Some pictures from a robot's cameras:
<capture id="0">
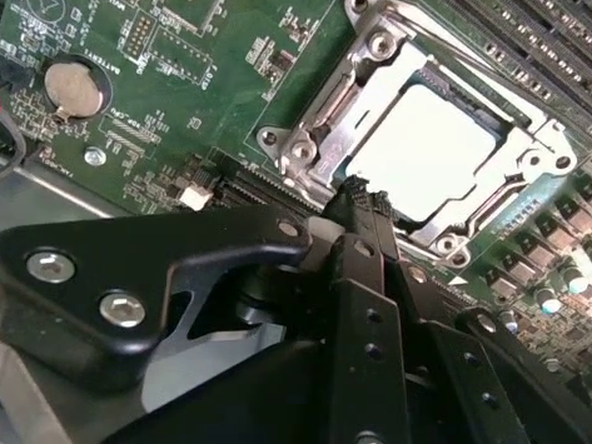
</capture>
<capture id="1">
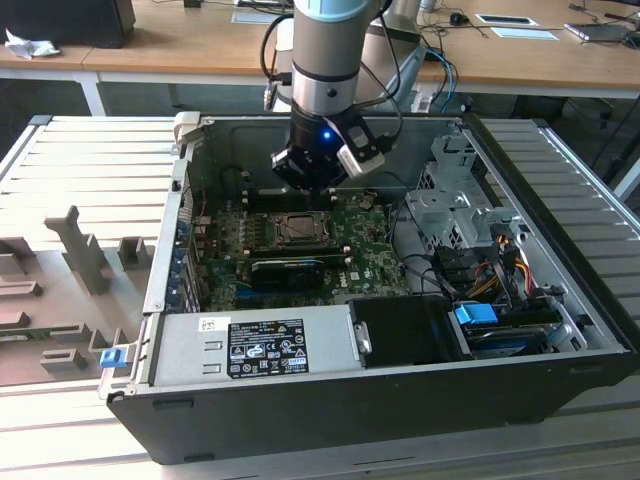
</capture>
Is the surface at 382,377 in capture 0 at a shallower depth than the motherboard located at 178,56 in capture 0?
yep
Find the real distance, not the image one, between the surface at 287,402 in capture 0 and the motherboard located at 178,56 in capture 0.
13.8 cm
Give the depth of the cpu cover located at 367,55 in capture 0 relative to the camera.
16.2 cm
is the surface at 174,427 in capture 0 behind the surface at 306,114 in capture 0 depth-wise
nope
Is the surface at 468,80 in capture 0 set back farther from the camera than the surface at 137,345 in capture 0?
yep
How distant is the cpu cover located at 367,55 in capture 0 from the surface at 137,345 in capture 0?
12.6 cm
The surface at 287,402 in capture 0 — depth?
7.2 cm
